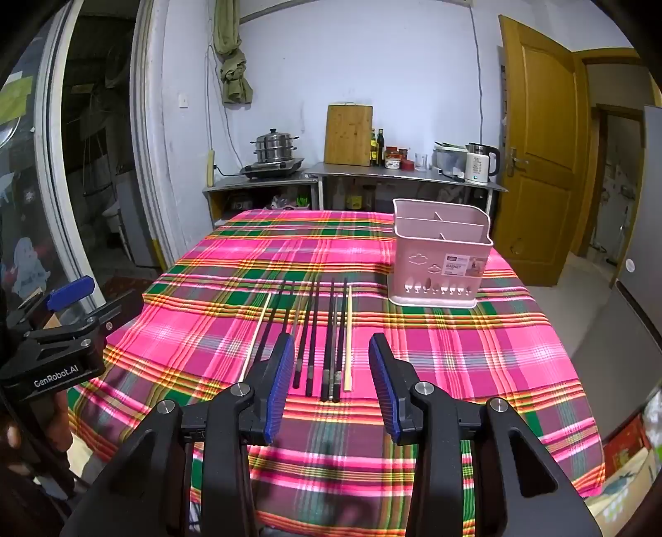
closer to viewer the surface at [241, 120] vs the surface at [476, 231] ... The surface at [476, 231]
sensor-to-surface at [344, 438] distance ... 208 millimetres
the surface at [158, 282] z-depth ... 450 millimetres
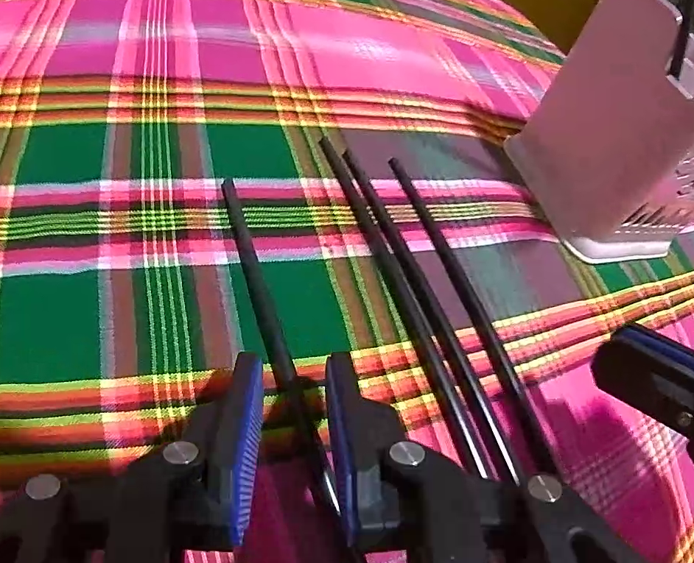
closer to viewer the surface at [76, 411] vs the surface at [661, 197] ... The surface at [76, 411]
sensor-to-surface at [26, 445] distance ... 96 millimetres
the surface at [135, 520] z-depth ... 60 millimetres
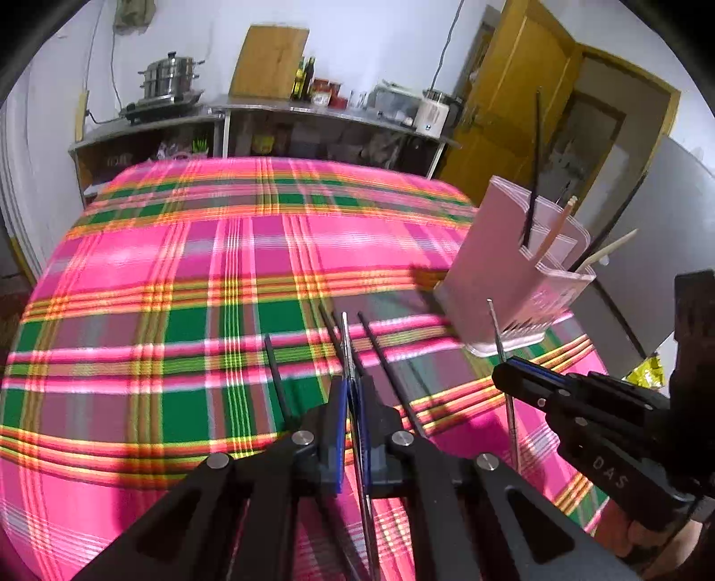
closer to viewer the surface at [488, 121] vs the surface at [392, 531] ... The surface at [392, 531]
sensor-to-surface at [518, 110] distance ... 1089 millimetres
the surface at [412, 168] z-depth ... 1465 millimetres
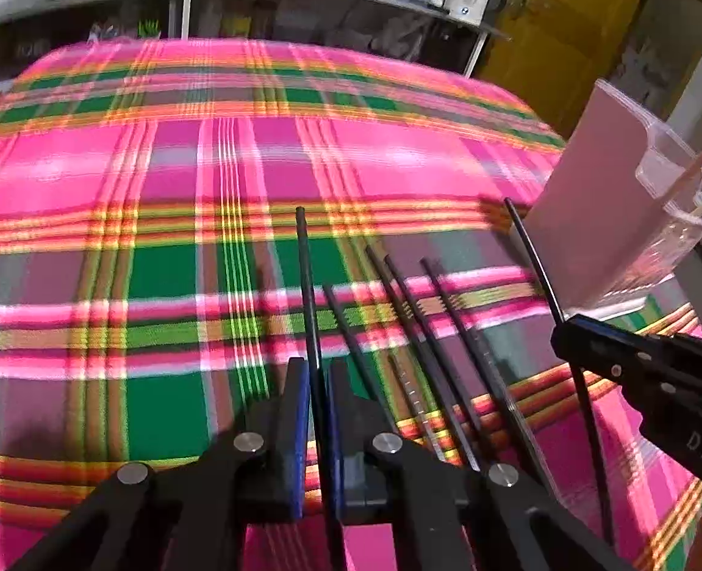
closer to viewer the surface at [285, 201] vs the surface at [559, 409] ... The surface at [559, 409]
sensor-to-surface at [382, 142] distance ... 301 millimetres
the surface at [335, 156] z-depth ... 271 millimetres
